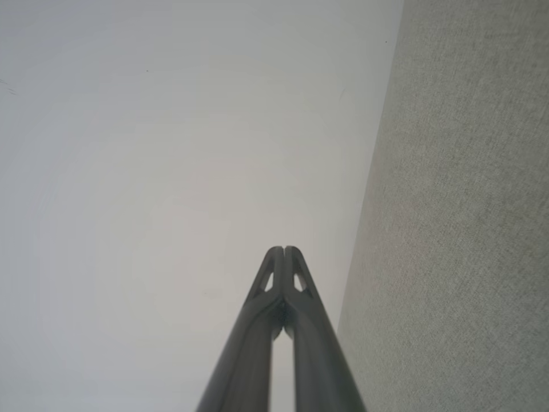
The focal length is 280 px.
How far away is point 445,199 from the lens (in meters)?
0.20

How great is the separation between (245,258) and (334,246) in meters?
0.20

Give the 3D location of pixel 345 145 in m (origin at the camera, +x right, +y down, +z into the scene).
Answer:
(0.138, -0.116, 0.542)

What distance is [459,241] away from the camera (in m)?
0.18

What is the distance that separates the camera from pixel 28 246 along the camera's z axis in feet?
1.90

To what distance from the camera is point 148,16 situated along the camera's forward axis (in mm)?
442

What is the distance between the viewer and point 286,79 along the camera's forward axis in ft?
1.61

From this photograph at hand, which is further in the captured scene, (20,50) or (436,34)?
(20,50)

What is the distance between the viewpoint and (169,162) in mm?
540

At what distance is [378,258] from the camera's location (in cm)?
32.5

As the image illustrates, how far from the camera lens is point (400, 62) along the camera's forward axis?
0.29m

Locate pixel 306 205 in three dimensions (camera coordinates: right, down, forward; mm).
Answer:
(65, -1, 579)

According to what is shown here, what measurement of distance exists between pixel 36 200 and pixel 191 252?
31.2 centimetres

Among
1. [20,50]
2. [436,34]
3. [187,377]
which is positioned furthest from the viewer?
[187,377]

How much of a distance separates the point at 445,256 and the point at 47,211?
2.203 feet

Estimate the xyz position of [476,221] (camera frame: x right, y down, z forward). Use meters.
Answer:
(0.123, 0.010, 0.167)

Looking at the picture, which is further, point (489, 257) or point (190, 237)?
point (190, 237)

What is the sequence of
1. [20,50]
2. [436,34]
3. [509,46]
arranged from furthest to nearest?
1. [20,50]
2. [436,34]
3. [509,46]

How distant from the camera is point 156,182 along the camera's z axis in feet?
1.81

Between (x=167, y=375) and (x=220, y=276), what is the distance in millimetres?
387

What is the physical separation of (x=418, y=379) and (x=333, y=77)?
45.4 centimetres

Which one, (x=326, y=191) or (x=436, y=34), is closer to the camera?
(x=436, y=34)

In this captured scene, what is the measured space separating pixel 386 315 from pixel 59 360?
0.85m
